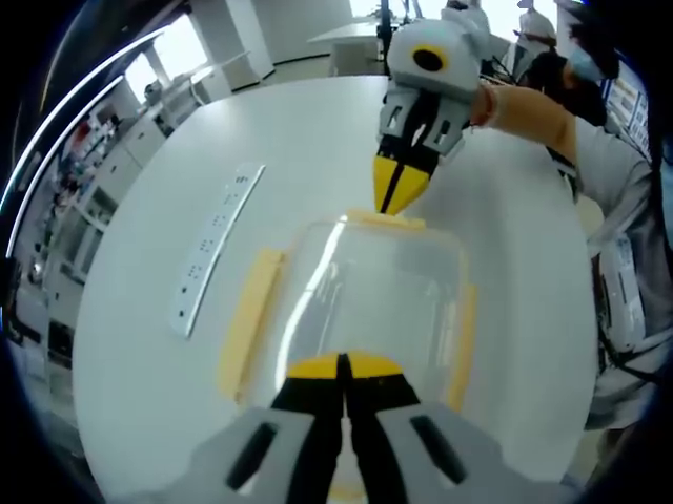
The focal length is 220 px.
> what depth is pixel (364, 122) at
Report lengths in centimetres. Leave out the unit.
37.4
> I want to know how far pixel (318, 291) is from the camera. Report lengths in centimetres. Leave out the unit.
23.3
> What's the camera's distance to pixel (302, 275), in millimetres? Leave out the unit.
245
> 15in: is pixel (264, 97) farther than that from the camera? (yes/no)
Yes
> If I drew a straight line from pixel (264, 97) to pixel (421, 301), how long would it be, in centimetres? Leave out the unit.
71.6
